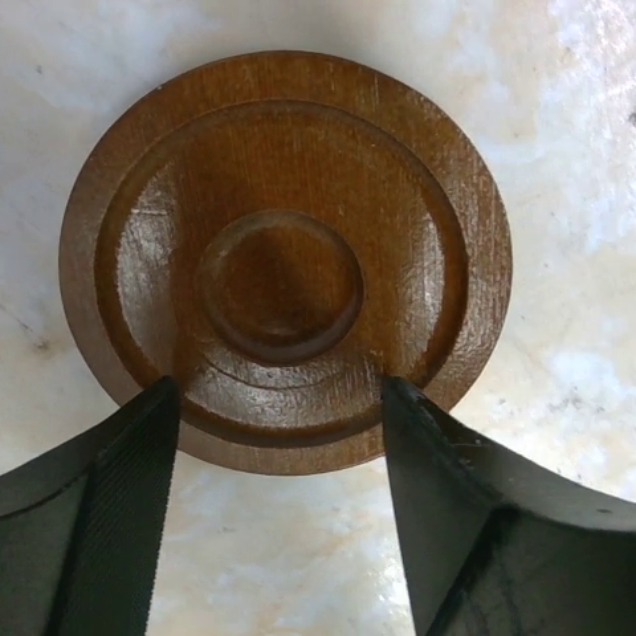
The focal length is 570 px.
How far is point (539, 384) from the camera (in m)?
0.160
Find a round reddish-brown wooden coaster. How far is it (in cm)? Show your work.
Position in the image: (288, 257)
Edges: (101, 383), (466, 138)
Size in pixels = √((466 − 101)² + (383 − 138)²) = 440 px
True size ≈ 11.1 cm
Depth = focal length × true size ÷ size in pixels = 570 × 11.1 ÷ 440 = 14.4 cm
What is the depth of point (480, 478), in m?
0.084
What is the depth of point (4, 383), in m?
0.164
